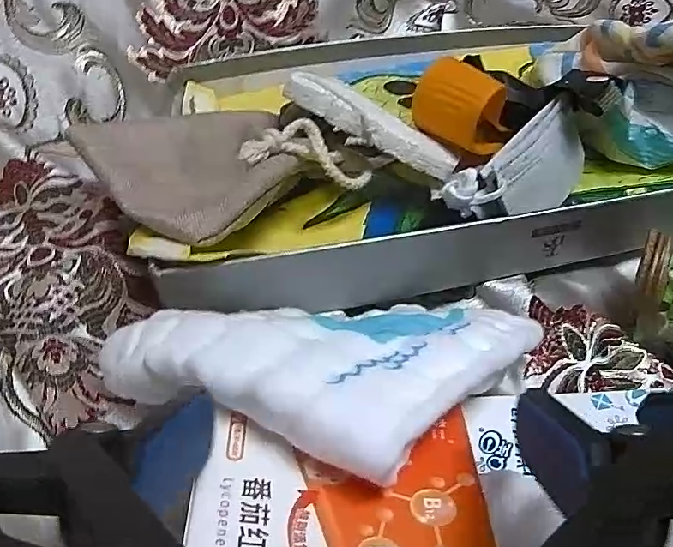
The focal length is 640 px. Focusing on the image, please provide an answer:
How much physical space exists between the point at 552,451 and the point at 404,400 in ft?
0.142

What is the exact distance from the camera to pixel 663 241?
0.233 meters

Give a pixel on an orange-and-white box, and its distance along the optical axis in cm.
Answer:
(356, 512), 14.7 cm

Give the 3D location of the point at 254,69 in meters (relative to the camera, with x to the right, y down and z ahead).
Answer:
(-0.060, -0.144, 0.439)

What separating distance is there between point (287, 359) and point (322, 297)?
3.39 inches

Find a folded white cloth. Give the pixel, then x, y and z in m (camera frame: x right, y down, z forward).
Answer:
(346, 375), at (0.002, 0.025, 0.157)

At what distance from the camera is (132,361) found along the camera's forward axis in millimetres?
186

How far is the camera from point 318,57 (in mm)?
446

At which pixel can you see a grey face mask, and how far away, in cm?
[518,168], 27.5 cm

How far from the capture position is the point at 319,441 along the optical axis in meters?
0.149

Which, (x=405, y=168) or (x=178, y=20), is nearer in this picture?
(x=405, y=168)

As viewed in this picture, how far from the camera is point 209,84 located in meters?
0.434

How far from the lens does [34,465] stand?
0.277 ft

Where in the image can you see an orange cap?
(455, 105)

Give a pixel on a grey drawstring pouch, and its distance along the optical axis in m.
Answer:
(183, 168), 0.269 m

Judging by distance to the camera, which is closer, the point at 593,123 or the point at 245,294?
the point at 245,294

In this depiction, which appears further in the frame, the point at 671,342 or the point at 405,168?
the point at 405,168

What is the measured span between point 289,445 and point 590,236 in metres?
0.168

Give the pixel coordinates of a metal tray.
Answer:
(441, 245)

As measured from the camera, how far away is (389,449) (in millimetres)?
143

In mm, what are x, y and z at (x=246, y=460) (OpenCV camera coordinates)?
(-23, 47, 156)

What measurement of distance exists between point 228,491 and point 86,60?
358 millimetres

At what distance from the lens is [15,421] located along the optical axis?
190 mm
